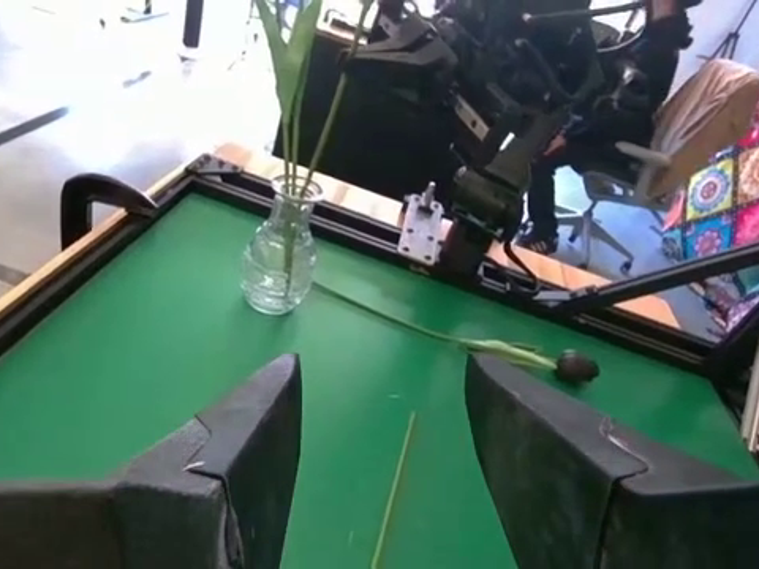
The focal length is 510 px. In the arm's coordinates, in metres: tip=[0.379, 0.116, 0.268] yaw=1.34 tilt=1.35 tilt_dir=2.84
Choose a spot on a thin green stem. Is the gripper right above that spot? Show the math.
Thin green stem: pixel (397, 474)
Spot straight below the gripper: below the image
Gap right in the image: about 0.112 m
Gap up in the image: about 0.183 m
Image right, in the arm's axes = (cos(yaw), sin(yaw)) = (cos(1.34), sin(1.34)) = (0.229, 0.973)
Image up, in the arm's axes = (-sin(yaw), cos(yaw)) = (-0.973, 0.229)
Move = gap right * image right + gap up * image up = 0.112 * (0.229, 0.973) + 0.183 * (-0.973, 0.229) = (-0.152, 0.151) m
Target = tip + move = (0.379, 0.116) + (-0.152, 0.151) = (0.227, 0.267) m
Distance to move = sqrt((-0.152)^2 + 0.151^2) = 0.214 m
Lined up (within 0.02 m)? 0.214 >= 0.02, so no
